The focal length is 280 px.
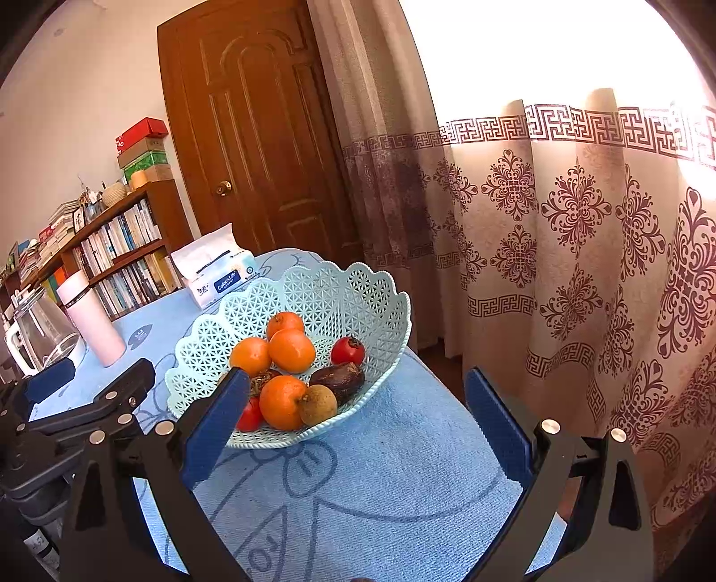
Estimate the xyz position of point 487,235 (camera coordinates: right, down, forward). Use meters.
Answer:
(0.278, -0.123, 0.525)

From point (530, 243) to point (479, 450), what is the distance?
1.657 ft

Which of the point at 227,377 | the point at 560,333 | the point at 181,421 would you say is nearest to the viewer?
the point at 181,421

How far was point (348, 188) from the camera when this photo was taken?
1.245 m

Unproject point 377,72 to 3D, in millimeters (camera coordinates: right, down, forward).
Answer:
(68, -686, 652)

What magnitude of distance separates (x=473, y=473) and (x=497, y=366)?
643mm

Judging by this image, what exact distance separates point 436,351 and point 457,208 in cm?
65.4

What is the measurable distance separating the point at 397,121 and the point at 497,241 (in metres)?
0.499

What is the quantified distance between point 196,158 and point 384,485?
142.9 cm

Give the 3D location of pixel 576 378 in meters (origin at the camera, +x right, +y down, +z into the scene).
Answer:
(0.442, 0.171, 0.398)

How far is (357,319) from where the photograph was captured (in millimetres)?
269

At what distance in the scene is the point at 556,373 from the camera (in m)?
0.415

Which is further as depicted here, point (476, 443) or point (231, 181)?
point (231, 181)

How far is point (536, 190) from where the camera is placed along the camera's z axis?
0.997 ft

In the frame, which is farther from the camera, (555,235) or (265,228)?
(265,228)

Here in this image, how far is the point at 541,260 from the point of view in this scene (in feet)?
1.124

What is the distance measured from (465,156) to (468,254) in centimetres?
21.5

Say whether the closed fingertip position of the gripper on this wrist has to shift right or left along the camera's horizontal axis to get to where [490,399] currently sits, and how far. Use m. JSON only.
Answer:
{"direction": "right", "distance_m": 0.046}

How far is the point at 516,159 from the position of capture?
42.9 cm

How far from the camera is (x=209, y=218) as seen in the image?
1194mm

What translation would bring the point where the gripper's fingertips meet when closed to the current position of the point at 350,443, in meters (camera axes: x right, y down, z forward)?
(-0.004, 0.066, 0.038)

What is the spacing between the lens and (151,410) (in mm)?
221

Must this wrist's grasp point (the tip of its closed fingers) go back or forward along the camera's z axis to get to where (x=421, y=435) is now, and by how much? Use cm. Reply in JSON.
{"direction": "forward", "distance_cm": 3.1}

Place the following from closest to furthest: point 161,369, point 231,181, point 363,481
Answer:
point 363,481, point 161,369, point 231,181

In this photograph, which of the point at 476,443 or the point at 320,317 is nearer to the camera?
the point at 476,443

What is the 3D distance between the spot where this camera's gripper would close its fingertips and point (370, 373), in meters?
0.085

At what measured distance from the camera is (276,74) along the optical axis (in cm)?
94.0
